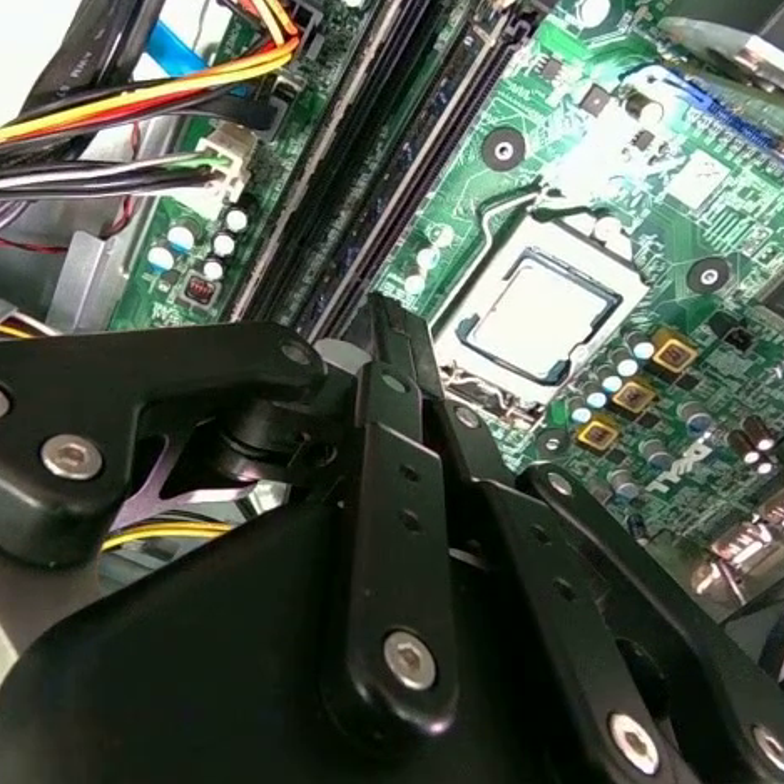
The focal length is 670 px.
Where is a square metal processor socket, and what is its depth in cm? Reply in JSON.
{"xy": [550, 295], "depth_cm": 20.0}
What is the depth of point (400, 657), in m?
0.065
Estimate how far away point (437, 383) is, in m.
0.142
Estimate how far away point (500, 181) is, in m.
0.188
